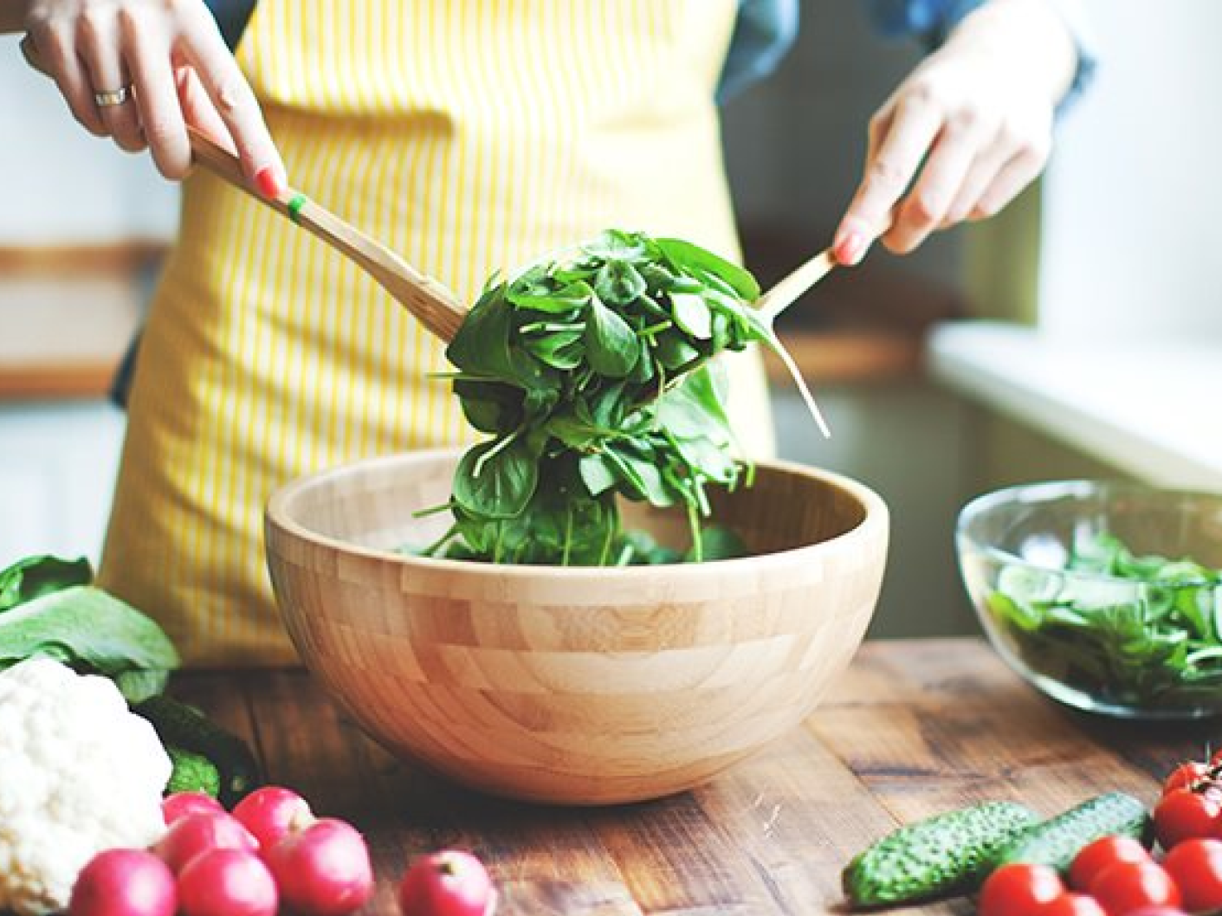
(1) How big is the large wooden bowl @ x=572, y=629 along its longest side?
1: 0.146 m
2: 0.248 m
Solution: 2
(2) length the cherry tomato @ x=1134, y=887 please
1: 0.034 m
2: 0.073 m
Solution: 1
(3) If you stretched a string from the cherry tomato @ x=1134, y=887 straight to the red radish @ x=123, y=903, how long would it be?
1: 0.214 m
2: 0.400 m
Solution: 2
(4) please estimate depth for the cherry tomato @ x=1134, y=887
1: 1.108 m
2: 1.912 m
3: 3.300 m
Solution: 1
